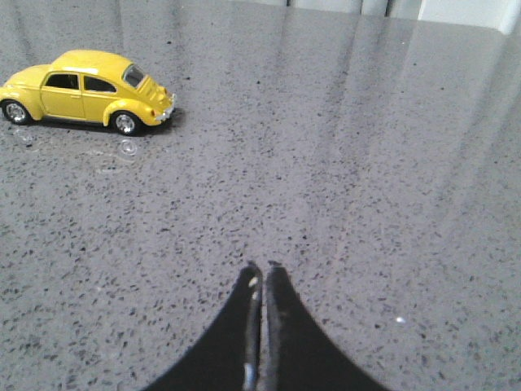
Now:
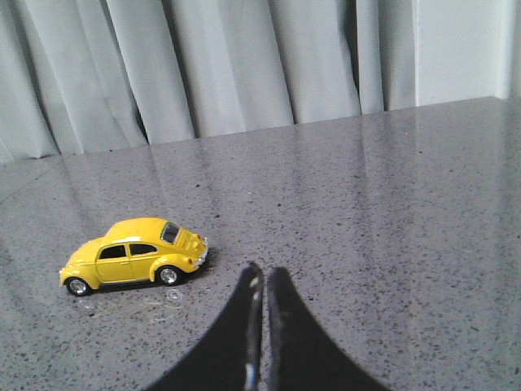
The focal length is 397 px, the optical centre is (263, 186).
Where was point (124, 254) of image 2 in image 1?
[77, 86]
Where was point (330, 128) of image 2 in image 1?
[325, 19]
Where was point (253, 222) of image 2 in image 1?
[227, 93]
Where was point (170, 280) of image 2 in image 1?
[126, 129]
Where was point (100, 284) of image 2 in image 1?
[43, 116]
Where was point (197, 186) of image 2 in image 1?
[168, 43]
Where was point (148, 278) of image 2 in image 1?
[101, 121]
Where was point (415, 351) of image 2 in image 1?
[376, 243]
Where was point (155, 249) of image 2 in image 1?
[113, 89]
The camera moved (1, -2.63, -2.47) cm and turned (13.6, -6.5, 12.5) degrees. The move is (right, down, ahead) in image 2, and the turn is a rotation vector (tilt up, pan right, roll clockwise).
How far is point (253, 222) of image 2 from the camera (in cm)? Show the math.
In image 1: (227, 93)
Lens distortion: small
With the camera's turn undone = (227, 93) rotated by (-13.6, 6.5, -12.5) degrees = (264, 193)
Parallax in y = 193 - 222 = -29 px
Pixels from centre = 193 - 186 = 7 px
Depth = (focal length · move down - pixels from centre · move ahead) / parallax = (397 · (-2.63) - 7 · (-2.47)) / (-29) = (-1044.11 - (-17.29)) / (-29) = -1026.82 / (-29) = 35.4 cm
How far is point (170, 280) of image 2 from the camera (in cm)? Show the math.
In image 1: (126, 129)
Lens distortion: small
With the camera's turn undone = (126, 129) rotated by (-13.6, 6.5, -12.5) degrees = (176, 249)
Parallax in y = 249 - 280 = -31 px
Pixels from centre = 249 - 186 = 63 px
Depth = (focal length · move down - pixels from centre · move ahead) / parallax = (397 · (-2.63) - 63 · (-2.47)) / (-31) = (-1044.11 - (-155.61)) / (-31) = -888.5 / (-31) = 28.7 cm
